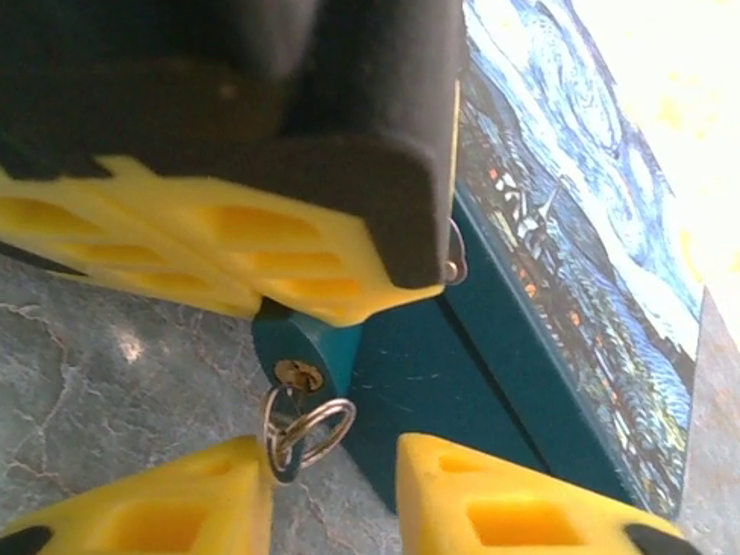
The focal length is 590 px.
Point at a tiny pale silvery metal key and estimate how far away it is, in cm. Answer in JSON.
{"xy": [275, 435], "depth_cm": 8.6}
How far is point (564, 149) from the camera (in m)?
0.151
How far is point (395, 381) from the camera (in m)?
0.143
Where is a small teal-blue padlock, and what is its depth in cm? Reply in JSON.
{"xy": [281, 332], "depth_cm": 7.9}
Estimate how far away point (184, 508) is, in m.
0.071
